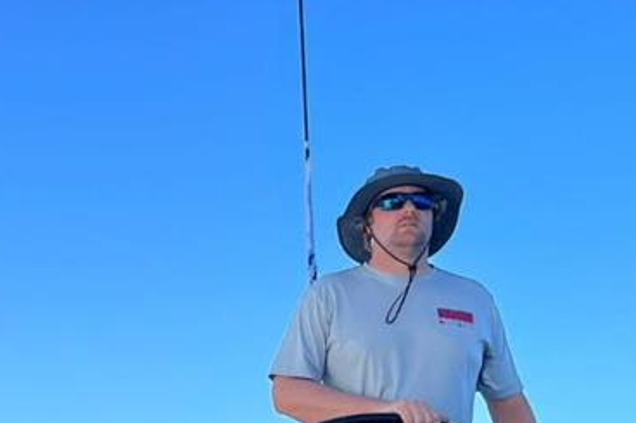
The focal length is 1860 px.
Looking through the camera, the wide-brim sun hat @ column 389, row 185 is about 4.70m away.
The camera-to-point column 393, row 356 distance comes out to 4.55m.
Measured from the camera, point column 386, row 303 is 4.61m away.
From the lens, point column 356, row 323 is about 4.58m away.
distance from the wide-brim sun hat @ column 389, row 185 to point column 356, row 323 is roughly 0.38m
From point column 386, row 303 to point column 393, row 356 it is 0.14m.
